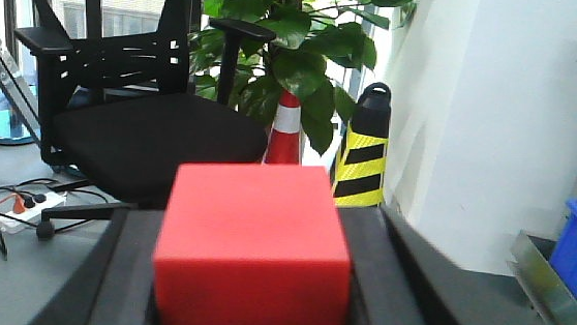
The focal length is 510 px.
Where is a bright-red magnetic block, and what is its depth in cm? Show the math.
Pixel: (251, 257)
Opposite edges: (154, 266), (350, 266)
Size in the image = 350 - 154 = 196 px
Physical size ≈ 3.0 cm
Distance from the camera = focal length · physical size / size in the image = 510 · 3.0 / 196 = 7.8 cm
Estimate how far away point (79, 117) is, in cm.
136.9
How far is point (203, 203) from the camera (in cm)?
9.1
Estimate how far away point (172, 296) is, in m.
0.080
